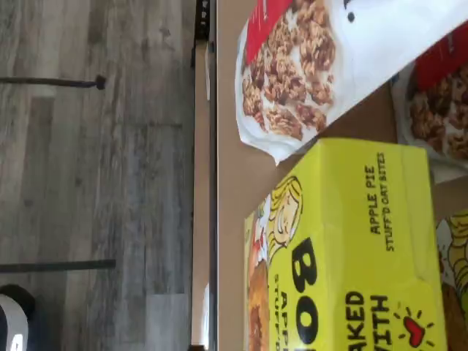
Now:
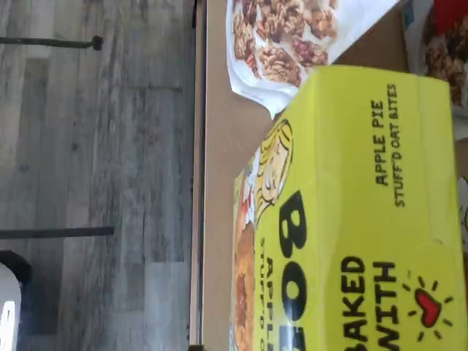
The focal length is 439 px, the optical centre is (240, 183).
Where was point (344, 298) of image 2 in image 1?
[349, 325]
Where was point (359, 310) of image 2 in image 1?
[360, 334]
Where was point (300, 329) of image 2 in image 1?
[313, 350]
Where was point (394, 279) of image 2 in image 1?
[387, 309]
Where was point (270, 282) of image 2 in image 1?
[284, 313]
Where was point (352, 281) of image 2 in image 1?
[355, 311]
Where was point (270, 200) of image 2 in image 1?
[282, 243]
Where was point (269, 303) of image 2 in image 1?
[284, 331]
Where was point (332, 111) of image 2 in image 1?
[334, 175]
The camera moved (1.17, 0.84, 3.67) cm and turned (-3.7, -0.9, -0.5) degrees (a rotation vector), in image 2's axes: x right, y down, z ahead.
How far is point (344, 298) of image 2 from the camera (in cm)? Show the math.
In image 1: (349, 325)
Lens distortion: small
Corrected for the turn = (349, 325) rotated by (3.7, 0.9, 0.5) degrees = (353, 296)
Disparity in x = 353 − 344 = 9 px, too small to triangulate
Estimated depth ≈ 12.6 cm
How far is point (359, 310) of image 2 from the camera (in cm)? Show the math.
In image 1: (360, 334)
Lens distortion: small
Corrected for the turn = (360, 334) rotated by (3.7, 0.9, 0.5) degrees = (364, 305)
Disparity in x = 364 − 359 = 5 px, too small to triangulate
Estimated depth ≈ 12.6 cm
